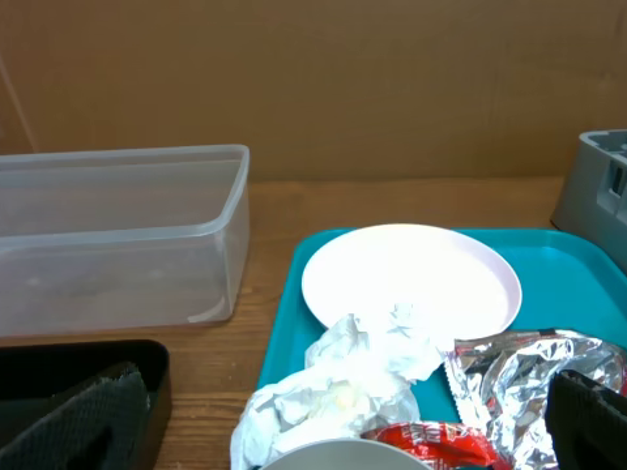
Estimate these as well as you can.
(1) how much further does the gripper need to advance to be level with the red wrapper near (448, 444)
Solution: about 9.0 cm
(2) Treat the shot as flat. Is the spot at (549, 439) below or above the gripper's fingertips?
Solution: below
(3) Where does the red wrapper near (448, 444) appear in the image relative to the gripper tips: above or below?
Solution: below
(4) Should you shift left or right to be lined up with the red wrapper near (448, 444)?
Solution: right
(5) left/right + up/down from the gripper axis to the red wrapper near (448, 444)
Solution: right 5.7 cm / down 13.7 cm
